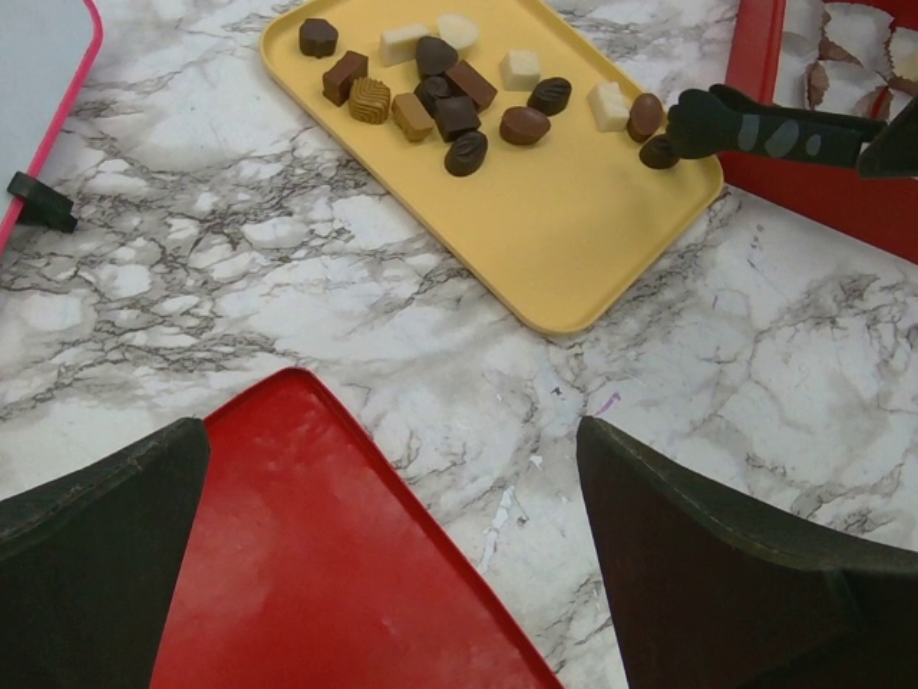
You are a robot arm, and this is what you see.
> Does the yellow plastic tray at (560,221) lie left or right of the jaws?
right
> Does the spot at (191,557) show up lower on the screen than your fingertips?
yes
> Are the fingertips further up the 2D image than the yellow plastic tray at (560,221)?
no
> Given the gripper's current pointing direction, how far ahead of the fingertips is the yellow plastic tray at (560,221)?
267 mm
